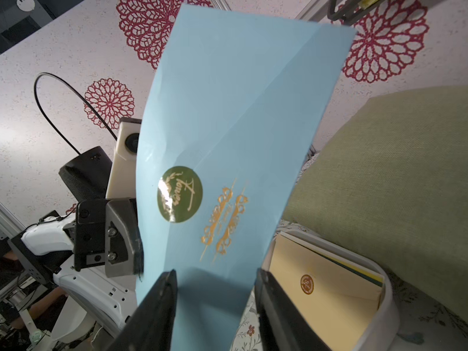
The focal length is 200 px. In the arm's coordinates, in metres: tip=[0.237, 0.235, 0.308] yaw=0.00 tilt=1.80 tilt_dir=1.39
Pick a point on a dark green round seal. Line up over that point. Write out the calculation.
Dark green round seal: pixel (180, 194)
Spot straight below the gripper: (216, 284)
Error right in the image ≈ 0.006 m (measured in the arm's xy plane; from this camera angle, the point appears left of the landing spot)
Error up in the image ≈ 0.019 m
Image right, in the arm's axes = (cos(yaw), sin(yaw)) = (cos(0.00), sin(0.00)) = (1.000, 0.000)
Image up, in the arm's axes = (-sin(yaw), cos(yaw)) = (0.000, 1.000)
Move = error right * image right + error up * image up = 0.006 * (1.000, 0.000) + 0.019 * (0.000, 1.000) = (0.006, 0.019) m
New position = tip + move = (0.237, 0.235) + (0.006, 0.019) = (0.243, 0.254) m
Length of the move = sqrt(0.006^2 + 0.019^2) = 0.01992 m
Lined up before the move (within 0.02 m)? 0.01992 < 0.02, so yes
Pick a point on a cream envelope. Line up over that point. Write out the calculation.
Cream envelope: pixel (323, 291)
Spot straight below the gripper: (216, 284)
Error right in the image ≈ 0.038 m
Error up in the image ≈ 0.201 m (measured in the arm's xy plane; from this camera angle, the point appears below the landing spot)
Image right, in the arm's axes = (cos(yaw), sin(yaw)) = (cos(0.00), sin(0.00)) = (1.000, 0.000)
Image up, in the arm's axes = (-sin(yaw), cos(yaw)) = (0.000, 1.000)
Move = error right * image right + error up * image up = 0.038 * (1.000, 0.000) + 0.201 * (0.000, 1.000) = (0.038, 0.201) m
New position = tip + move = (0.237, 0.235) + (0.038, 0.201) = (0.275, 0.436) m
Length of the move = sqrt(0.038^2 + 0.201^2) = 0.205 m
Lined up before the move (within 0.02 m)? 0.205 >= 0.02, so no
